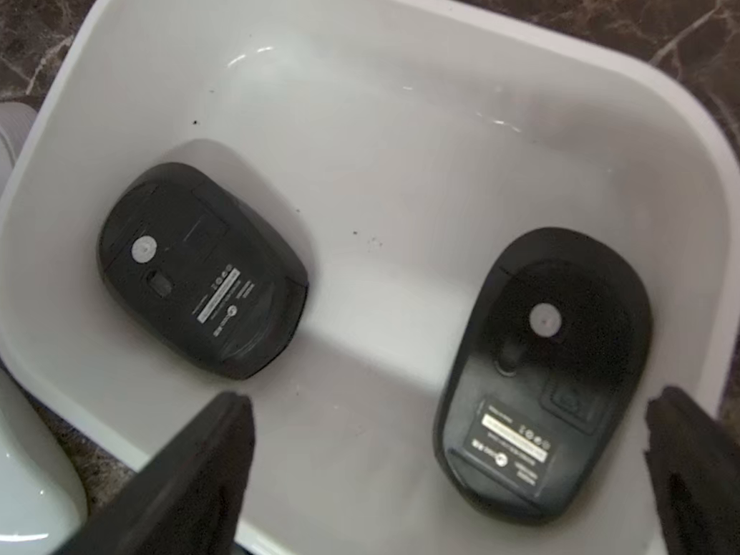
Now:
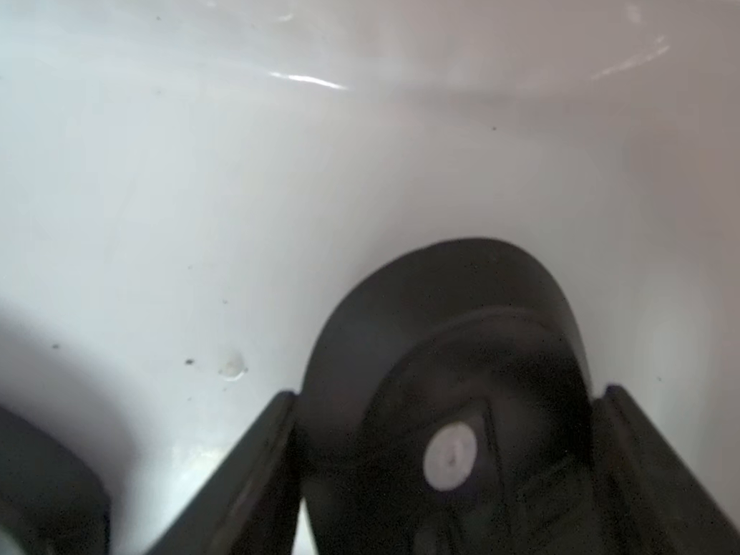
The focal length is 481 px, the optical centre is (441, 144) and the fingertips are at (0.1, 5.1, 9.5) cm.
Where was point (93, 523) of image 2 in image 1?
[303, 289]
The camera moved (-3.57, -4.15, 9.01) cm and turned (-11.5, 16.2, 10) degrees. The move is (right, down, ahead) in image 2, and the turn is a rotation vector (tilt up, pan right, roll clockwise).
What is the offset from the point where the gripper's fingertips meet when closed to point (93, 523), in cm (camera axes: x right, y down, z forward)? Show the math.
Match in image 1: (303, 289)
Lens distortion: small
Without the rotation = (303, 289) rotated by (11.5, -16.2, -10) degrees = (172, 235)
Disparity in y = 235 - 523 = -288 px
Pixels from centre = 235 - 144 = 91 px
Depth = (focal length * move down - pixels from centre * move ahead) / disparity = (481 * (-4.15) - 91 * 9.01) / (-288) = (-1996.15 - 819.91) / (-288) = -2816.06 / (-288) = 9.8 cm
Right of the camera ~ -7.1 cm
Down from the camera ~ 7.2 cm
Offset = (right, down, depth) - fingertips = (-7.1, 7.2, 9.8) - (0.1, 5.1, 9.5) = (-7.2, 2.1, 0.3) cm
Between the fingers? no
